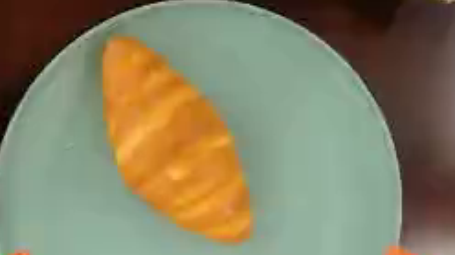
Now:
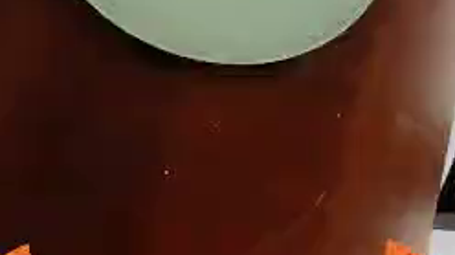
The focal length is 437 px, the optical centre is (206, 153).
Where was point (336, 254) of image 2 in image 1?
out of view
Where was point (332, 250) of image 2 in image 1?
out of view
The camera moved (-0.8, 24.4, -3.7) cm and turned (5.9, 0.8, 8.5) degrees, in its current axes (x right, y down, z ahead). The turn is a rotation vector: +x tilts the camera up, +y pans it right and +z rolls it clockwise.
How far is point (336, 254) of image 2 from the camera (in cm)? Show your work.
Same point in image 1: out of view, so can't triangulate
Depth by eye: about 29.2 cm
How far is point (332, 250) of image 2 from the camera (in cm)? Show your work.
Same point in image 1: out of view, so can't triangulate
Depth by eye: about 29.2 cm
